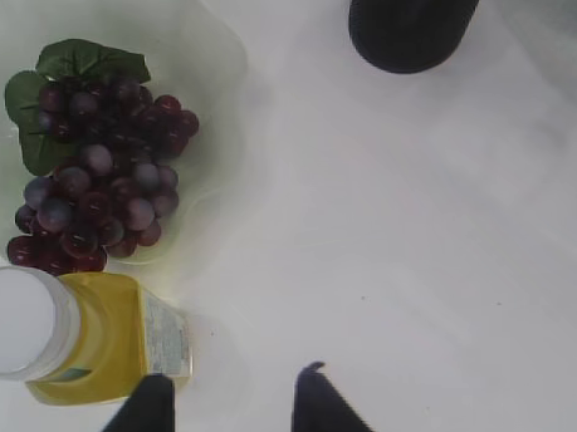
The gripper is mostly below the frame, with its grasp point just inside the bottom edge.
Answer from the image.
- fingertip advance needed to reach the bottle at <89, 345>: 0.11 m
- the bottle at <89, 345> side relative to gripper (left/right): left
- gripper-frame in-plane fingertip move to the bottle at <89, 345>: left 0.05 m and down 0.05 m
